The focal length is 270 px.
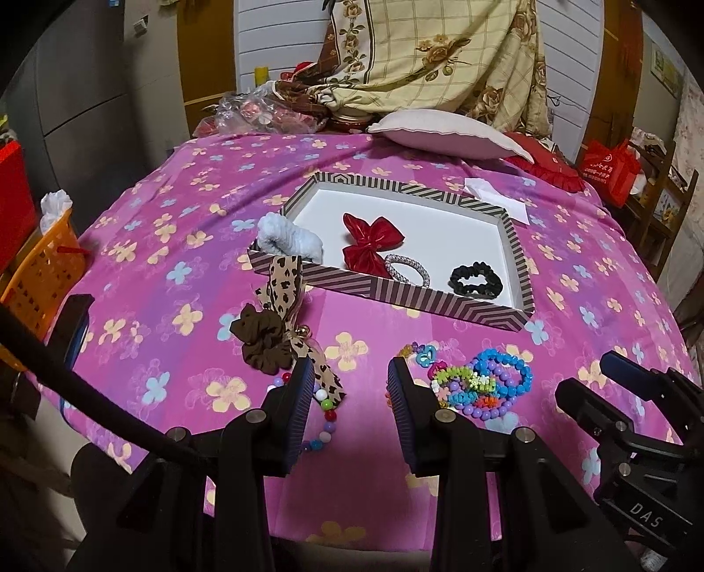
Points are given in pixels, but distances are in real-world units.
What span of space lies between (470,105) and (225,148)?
0.905 metres

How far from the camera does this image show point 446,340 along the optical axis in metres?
0.265

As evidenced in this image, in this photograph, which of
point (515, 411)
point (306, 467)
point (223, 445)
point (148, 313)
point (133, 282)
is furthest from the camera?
point (133, 282)

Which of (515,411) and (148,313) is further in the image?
(148,313)

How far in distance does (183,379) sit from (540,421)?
357 millimetres

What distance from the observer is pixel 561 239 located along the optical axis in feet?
1.374

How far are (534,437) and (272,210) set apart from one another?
0.438 metres

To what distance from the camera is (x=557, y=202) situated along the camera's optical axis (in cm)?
52.2

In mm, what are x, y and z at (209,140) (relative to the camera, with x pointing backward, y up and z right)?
(-671, 494, -458)

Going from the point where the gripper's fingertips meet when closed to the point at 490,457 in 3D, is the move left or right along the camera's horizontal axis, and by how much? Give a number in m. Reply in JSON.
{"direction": "right", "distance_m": 0.042}

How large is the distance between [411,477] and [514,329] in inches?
7.68

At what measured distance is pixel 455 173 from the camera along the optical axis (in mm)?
563

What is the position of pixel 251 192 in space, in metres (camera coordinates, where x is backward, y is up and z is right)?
(-0.421, 0.179, -0.176)

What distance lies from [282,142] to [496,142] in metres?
0.573

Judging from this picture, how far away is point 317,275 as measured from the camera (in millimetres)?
288

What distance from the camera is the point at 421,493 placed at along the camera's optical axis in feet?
0.547

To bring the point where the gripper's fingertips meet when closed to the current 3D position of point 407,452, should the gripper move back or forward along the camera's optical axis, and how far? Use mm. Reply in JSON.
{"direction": "back", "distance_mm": 55}

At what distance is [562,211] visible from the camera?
51.2cm

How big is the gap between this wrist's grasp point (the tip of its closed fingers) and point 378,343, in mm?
133

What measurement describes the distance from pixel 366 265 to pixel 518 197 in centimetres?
47.3

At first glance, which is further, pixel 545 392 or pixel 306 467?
pixel 545 392

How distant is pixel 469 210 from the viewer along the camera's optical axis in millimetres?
406

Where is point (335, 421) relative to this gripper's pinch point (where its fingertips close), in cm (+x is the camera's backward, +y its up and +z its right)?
(-7.7, -7.0, -1.4)

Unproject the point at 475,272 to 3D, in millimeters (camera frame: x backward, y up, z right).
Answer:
(-322, 29, 158)

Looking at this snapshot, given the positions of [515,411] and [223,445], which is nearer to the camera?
[223,445]

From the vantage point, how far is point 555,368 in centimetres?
23.7

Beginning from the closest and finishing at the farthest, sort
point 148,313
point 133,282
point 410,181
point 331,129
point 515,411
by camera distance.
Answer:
point 515,411 → point 148,313 → point 133,282 → point 410,181 → point 331,129
